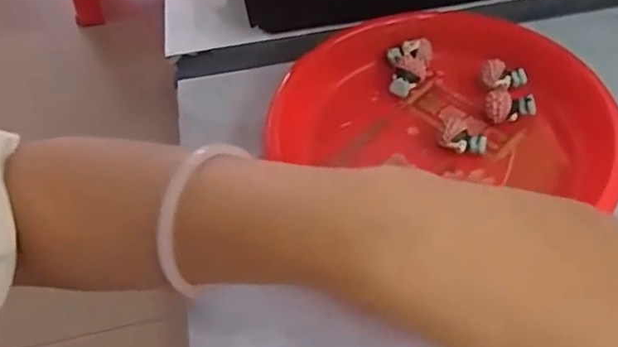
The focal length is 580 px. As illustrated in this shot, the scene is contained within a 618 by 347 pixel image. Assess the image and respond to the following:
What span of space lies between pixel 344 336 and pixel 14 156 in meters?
0.17

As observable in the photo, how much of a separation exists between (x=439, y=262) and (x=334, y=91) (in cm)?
23.3

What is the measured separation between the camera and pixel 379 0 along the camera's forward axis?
0.41 meters

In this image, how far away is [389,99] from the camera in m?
0.37

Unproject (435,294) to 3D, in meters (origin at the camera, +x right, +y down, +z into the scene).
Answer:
(0.037, 0.035, 0.166)

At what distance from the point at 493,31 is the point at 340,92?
0.11 metres

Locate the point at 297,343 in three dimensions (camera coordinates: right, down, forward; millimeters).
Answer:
(-5, 83, 286)

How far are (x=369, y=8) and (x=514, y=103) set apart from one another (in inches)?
5.13

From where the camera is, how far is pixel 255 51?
422 mm

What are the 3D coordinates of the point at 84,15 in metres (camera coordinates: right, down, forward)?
(-0.697, -0.495, 1.894)

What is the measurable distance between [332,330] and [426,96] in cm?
17.1

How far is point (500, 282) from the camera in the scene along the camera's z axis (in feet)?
0.54

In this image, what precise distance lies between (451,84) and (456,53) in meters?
0.02

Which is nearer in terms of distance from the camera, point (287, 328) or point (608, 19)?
point (287, 328)

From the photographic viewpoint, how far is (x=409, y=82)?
14.67 inches

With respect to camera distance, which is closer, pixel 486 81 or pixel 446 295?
pixel 446 295

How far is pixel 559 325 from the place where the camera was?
6.45 inches

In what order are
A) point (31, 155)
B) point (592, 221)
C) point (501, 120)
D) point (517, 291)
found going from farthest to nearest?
point (501, 120)
point (31, 155)
point (592, 221)
point (517, 291)

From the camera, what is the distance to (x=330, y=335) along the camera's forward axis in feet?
0.94

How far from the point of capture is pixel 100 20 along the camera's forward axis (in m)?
1.91

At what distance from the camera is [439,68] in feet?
1.28

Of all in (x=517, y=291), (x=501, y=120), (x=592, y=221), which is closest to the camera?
(x=517, y=291)
